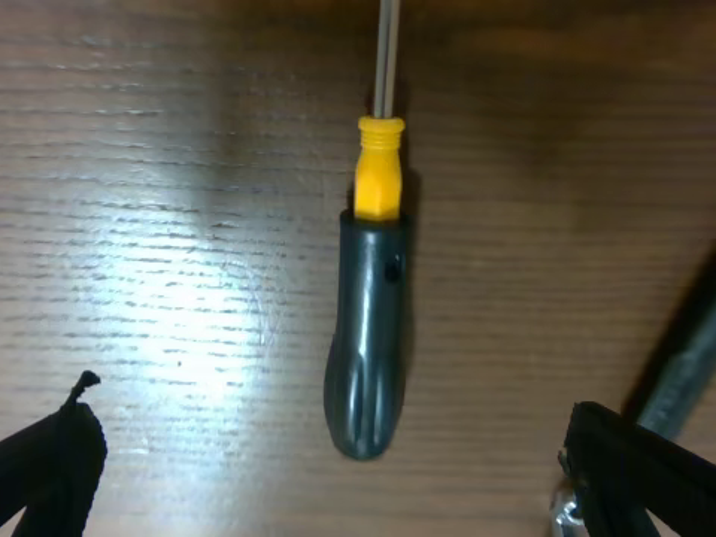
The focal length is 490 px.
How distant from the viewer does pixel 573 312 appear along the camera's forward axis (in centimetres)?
15.0

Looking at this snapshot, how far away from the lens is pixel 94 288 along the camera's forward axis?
132 mm

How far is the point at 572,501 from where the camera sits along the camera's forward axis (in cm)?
18.1

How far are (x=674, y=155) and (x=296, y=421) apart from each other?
13.4 cm

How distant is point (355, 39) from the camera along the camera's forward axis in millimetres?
111

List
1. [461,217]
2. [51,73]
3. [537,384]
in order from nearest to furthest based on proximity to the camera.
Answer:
[51,73] → [461,217] → [537,384]

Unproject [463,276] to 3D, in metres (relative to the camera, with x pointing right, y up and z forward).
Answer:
(0.030, -0.002, 0.141)

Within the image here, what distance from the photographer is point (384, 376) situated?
0.130m

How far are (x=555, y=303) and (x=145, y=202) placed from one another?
0.120 metres

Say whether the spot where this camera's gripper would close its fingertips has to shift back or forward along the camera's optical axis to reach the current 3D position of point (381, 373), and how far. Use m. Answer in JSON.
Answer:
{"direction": "forward", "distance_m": 0.035}

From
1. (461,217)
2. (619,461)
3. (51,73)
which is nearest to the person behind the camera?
(619,461)

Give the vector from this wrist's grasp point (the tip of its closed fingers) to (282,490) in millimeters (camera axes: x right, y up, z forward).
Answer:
(-22, -46, 79)

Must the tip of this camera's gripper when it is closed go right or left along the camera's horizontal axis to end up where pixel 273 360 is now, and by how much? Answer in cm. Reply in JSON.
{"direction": "left", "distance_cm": 2.0}

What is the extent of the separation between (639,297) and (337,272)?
0.092 m

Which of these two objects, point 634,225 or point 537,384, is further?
point 537,384

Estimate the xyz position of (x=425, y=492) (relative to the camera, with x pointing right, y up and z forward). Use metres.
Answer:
(0.025, -0.083, 0.180)

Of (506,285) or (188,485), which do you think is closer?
(506,285)

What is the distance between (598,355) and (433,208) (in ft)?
0.253

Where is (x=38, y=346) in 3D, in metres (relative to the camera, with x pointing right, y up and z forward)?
(-0.096, -0.023, 0.139)

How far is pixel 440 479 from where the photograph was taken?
178 millimetres

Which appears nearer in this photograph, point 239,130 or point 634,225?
point 239,130

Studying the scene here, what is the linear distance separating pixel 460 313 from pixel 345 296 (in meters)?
0.041

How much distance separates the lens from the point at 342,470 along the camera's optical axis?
0.564ft

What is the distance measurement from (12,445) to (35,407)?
0.317 ft

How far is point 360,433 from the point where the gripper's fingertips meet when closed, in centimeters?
4.3

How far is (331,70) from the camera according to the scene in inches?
4.47

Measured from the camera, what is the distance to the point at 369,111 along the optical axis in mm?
119
